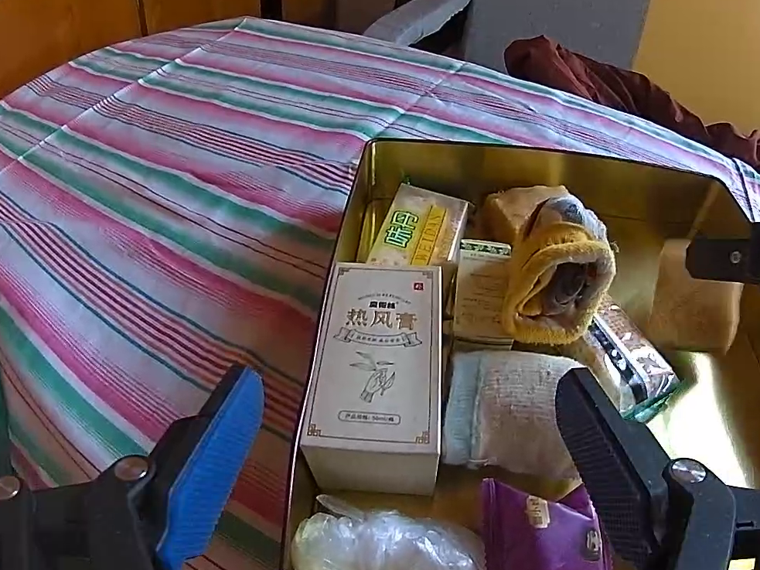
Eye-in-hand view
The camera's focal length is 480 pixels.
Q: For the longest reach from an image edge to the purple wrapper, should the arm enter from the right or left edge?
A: left
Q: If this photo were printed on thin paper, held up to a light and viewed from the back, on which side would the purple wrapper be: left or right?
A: left
